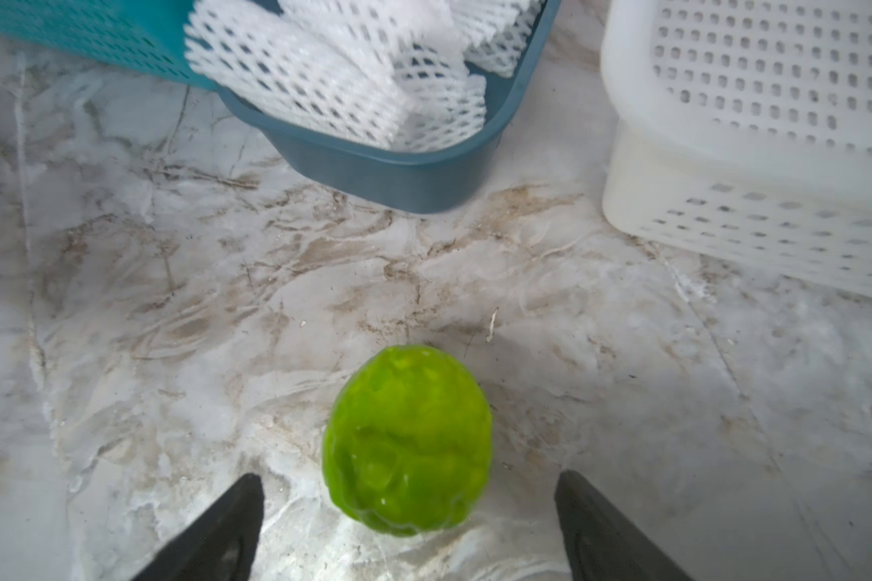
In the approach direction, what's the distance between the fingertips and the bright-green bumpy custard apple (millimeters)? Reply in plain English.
The fingertips would come level with the bright-green bumpy custard apple after a forward move of 15 mm.
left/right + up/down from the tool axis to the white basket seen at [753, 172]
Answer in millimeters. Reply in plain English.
Aligning the claw with the white basket in the gripper's frame takes 89 mm right and 76 mm up.
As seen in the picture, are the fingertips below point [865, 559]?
No.
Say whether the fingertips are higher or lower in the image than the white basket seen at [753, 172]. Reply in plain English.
In the image, the fingertips appear lower than the white basket seen at [753, 172].
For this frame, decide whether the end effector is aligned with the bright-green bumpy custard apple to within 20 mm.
yes
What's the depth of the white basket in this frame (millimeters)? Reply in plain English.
From the lens, the white basket is about 88 mm away.
